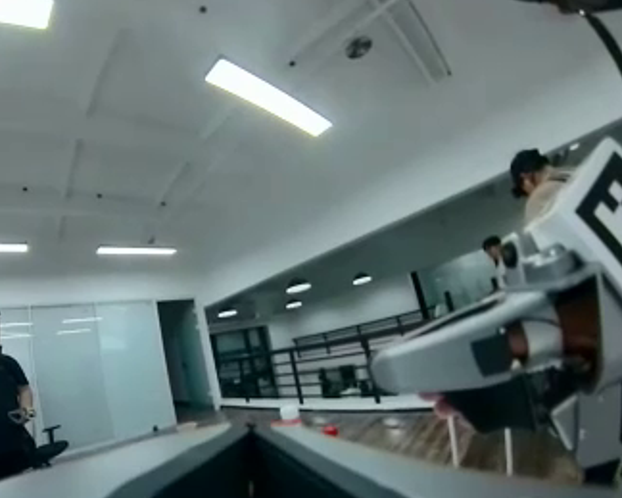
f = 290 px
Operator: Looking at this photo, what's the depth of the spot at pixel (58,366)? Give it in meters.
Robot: ~3.122m
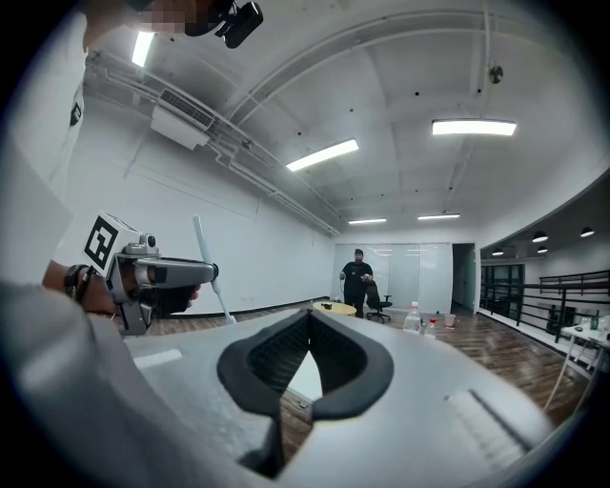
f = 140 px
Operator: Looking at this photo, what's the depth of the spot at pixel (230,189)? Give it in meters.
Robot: ~2.760m
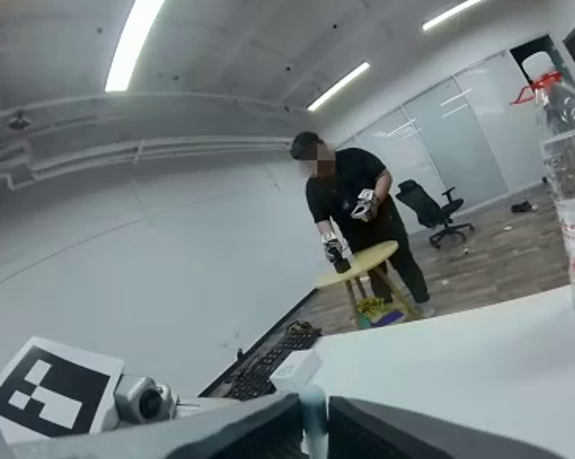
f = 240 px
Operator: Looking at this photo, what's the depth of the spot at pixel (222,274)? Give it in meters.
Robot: ~3.141m
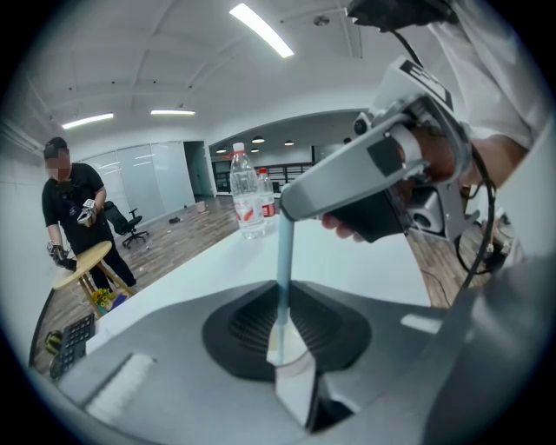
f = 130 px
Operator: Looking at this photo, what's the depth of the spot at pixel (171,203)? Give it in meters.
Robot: ~3.792m
